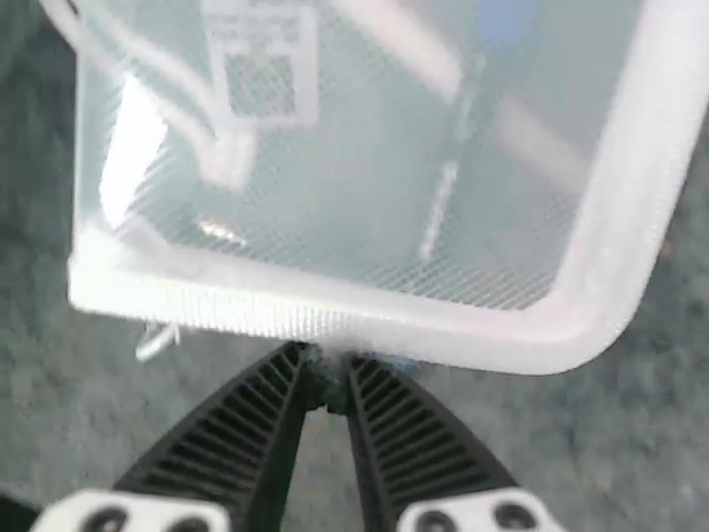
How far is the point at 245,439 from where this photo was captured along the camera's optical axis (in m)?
0.093

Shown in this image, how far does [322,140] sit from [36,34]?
3.23 inches

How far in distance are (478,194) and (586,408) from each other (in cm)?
7.9

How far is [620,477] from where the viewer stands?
166mm

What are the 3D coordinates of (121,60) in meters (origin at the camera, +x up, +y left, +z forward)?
(0.051, 0.060, 0.124)

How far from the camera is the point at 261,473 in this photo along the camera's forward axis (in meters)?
0.086

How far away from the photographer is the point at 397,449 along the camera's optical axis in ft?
0.305

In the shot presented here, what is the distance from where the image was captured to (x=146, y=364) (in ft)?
0.520

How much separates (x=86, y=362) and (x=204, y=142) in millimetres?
84

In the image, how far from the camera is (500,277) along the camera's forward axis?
5.56 inches

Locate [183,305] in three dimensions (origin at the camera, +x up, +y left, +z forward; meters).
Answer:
(-0.009, 0.044, 0.121)

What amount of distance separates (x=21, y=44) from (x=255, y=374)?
11.0 centimetres

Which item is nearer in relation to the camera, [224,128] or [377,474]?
[377,474]

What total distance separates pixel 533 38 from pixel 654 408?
0.118 m

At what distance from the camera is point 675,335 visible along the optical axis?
0.152 m

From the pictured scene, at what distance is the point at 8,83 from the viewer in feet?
0.447

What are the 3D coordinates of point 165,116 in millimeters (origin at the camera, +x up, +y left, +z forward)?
(38, 51, 128)

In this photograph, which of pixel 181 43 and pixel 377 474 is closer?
pixel 377 474

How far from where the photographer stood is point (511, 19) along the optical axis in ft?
0.411

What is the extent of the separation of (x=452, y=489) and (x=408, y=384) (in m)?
0.031
